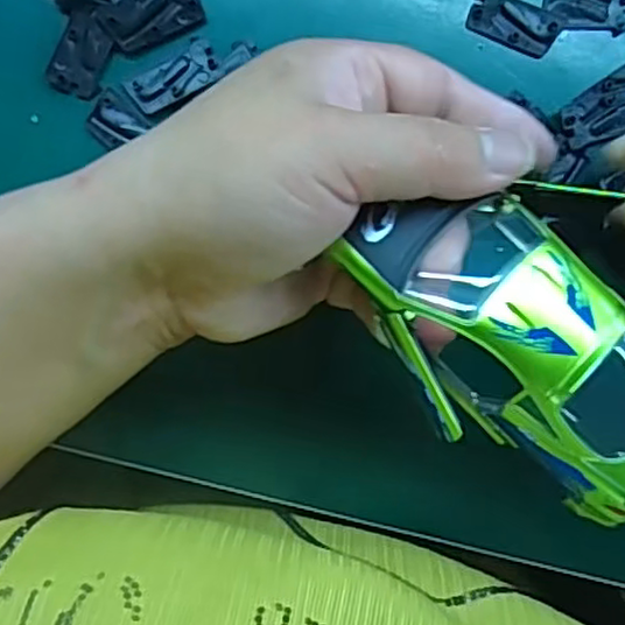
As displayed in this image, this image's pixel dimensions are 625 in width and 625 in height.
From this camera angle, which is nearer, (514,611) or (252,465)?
(514,611)

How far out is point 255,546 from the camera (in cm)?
22.6

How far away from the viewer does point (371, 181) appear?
20.0 centimetres

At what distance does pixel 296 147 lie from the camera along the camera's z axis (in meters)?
0.193

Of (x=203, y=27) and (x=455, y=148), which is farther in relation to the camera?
(x=203, y=27)

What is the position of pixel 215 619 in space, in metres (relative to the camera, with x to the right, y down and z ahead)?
(-0.024, 0.076, 0.200)

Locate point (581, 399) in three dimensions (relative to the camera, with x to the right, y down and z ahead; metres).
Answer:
(0.079, 0.025, 0.225)

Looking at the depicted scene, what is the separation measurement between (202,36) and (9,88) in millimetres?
70

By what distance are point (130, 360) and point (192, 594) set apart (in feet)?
0.231

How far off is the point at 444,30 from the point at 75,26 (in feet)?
0.439

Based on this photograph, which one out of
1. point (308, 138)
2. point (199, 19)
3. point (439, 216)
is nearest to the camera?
point (308, 138)

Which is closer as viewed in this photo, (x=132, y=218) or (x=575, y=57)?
(x=132, y=218)

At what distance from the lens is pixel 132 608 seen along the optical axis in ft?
0.649

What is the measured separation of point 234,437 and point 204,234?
121 millimetres

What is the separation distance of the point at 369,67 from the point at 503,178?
0.175ft

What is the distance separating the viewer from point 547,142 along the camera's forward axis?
24.2cm

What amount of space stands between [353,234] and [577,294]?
0.063m

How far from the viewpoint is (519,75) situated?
0.935 feet

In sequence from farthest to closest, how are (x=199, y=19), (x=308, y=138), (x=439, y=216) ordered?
(x=199, y=19) → (x=439, y=216) → (x=308, y=138)

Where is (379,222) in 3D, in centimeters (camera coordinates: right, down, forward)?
(1.9, -2.6, 21.9)

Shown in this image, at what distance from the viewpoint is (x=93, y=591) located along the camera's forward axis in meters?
0.201

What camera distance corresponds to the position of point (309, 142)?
0.193 m

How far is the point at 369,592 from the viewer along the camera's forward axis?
0.218 metres
